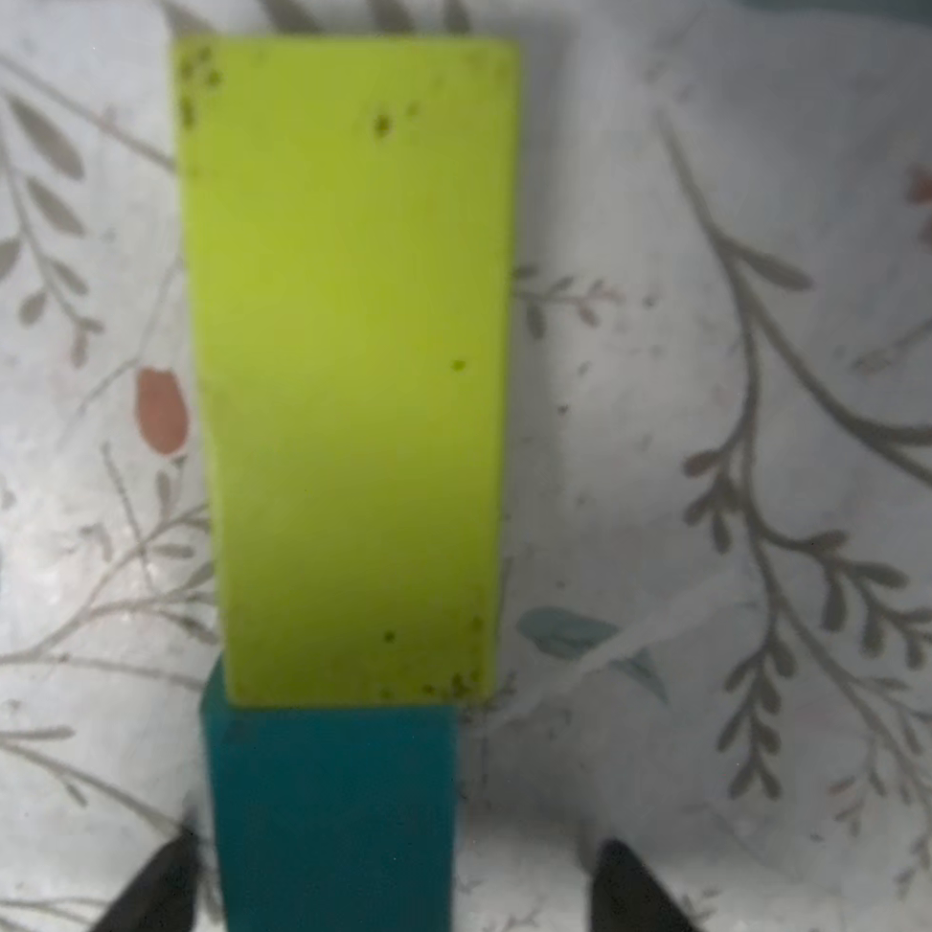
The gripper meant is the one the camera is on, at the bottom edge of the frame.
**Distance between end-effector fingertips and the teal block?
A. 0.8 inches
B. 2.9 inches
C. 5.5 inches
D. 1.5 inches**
A.

